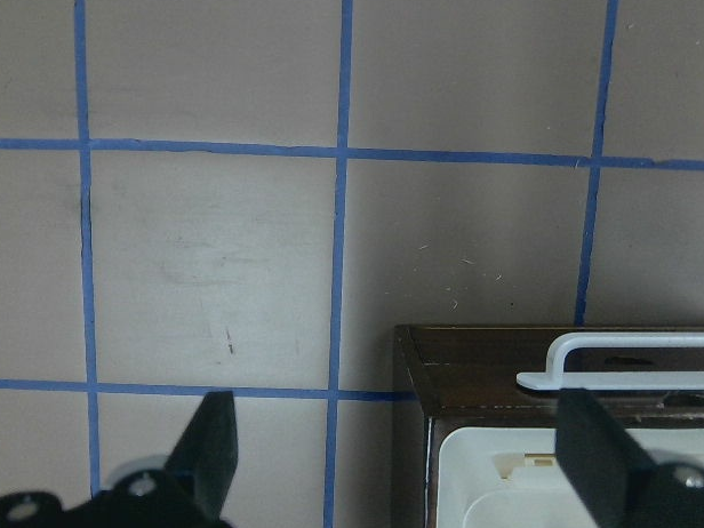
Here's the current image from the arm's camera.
The spot at pixel (x=274, y=122) is how far from the camera?
Answer: 49.4 cm
Distance from the spot at pixel (x=567, y=96) to the spot at pixel (x=274, y=122)?
Answer: 27.1 cm
Find the distance between the spot at pixel (x=165, y=456) and the spot at pixel (x=313, y=476).
Answer: 15.1 cm
